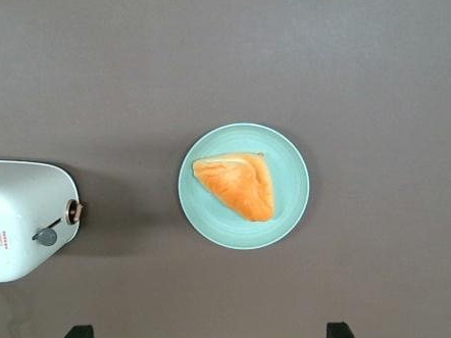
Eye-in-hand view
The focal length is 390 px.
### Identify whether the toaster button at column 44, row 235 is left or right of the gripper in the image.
Left for the toaster button at column 44, row 235.

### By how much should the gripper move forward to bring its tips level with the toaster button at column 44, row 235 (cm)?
The toaster button at column 44, row 235 is 33.9 cm ahead.

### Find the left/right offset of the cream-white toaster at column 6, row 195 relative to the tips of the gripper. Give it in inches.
11.1 in to the left, roughly.

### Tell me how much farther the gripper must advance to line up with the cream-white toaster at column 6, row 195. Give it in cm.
I'd say 33.1 cm.

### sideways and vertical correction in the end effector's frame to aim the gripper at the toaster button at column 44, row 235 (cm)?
Shift 24.1 cm to the left and 5.6 cm down.

